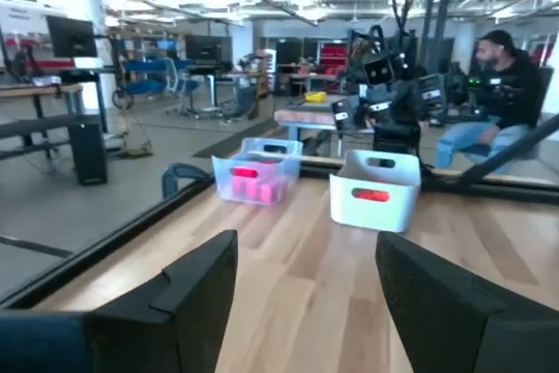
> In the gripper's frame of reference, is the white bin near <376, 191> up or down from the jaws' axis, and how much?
You'd move 12.2 centimeters down.
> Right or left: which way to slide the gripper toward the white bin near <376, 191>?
I'm going with right.
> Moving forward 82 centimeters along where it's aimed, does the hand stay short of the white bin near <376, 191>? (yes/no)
no
